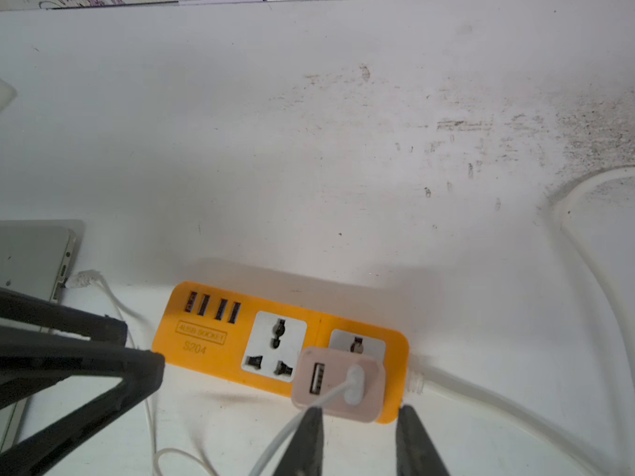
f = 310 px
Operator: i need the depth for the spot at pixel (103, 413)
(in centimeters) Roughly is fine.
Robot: 13 cm
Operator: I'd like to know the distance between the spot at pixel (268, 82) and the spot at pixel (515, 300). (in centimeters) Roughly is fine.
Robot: 28 cm
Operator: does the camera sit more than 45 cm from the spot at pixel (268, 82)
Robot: no
